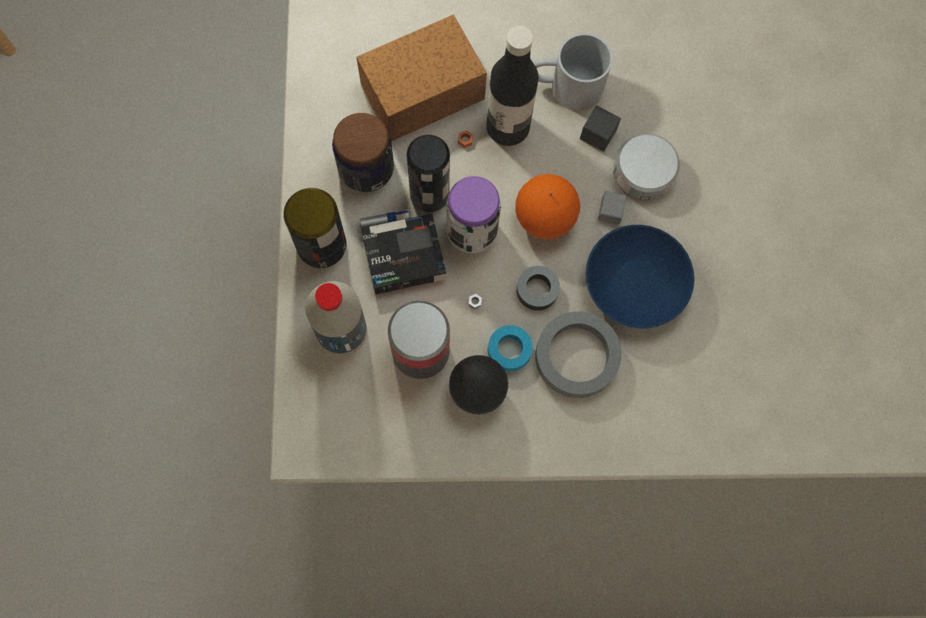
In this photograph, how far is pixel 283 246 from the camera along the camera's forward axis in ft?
4.456

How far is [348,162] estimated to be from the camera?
1.298 m

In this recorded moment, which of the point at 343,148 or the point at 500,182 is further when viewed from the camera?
the point at 500,182

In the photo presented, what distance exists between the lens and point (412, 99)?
133.7cm

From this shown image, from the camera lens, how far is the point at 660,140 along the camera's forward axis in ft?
4.498

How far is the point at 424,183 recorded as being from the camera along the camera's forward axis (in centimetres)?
127.7

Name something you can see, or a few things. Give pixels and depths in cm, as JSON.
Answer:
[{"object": "box", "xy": [404, 254], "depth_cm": 133.0}, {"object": "bottle", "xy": [336, 318], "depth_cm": 119.4}]

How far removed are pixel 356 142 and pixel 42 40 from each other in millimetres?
1238

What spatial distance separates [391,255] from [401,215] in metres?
0.061

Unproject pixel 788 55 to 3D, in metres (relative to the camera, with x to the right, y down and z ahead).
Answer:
(0.460, -0.358, 1.449)

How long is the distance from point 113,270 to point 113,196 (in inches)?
6.28

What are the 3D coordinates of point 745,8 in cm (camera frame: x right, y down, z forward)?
(40.4, -43.0, 146.8)

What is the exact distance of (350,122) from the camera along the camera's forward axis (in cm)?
130.5

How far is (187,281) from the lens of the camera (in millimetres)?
2058

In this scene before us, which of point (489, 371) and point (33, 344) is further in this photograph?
point (33, 344)

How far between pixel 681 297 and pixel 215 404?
1030 millimetres

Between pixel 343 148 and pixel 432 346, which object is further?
pixel 343 148

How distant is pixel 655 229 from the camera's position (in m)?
1.337
